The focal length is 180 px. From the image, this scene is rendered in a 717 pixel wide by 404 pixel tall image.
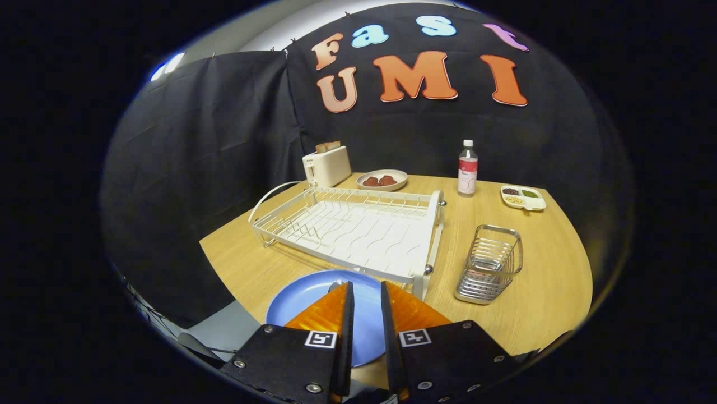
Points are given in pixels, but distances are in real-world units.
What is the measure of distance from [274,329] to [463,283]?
0.219 metres

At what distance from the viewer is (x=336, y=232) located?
0.421 m

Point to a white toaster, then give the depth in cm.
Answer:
(328,165), 66.0 cm

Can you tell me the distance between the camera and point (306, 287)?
0.259m

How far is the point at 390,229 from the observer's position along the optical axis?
0.401 meters

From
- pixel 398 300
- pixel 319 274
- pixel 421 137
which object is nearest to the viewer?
pixel 398 300

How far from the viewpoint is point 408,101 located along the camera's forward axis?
2.008 feet

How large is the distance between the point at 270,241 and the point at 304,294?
0.735 feet

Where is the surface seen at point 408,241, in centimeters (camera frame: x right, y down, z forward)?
(8.9, 7.4, 35.8)

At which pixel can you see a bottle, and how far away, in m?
(468, 169), 0.450 m

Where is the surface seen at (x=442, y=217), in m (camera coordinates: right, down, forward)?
(0.175, 0.022, 0.382)

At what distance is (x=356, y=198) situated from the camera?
1.940ft

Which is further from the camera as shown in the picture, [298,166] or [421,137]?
[298,166]

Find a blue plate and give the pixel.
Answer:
[299,307]

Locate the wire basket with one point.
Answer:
(491, 263)

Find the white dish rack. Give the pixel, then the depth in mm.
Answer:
(358, 229), 418 mm

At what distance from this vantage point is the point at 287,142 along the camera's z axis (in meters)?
0.954

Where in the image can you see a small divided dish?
(523, 197)

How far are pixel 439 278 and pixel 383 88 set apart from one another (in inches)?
32.20

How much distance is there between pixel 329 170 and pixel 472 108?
623 millimetres

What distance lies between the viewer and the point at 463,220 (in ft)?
1.288

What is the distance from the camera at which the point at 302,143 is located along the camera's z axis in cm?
101.5

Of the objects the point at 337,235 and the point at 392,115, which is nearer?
the point at 337,235
